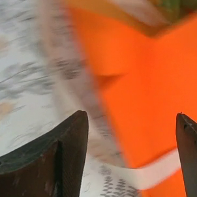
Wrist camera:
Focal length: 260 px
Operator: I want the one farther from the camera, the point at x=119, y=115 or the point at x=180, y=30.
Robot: The point at x=180, y=30.
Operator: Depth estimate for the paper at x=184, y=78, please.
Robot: About 11.2 inches.
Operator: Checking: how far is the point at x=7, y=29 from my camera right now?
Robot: About 10.2 inches.
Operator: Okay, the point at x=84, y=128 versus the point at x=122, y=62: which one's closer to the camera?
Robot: The point at x=84, y=128.
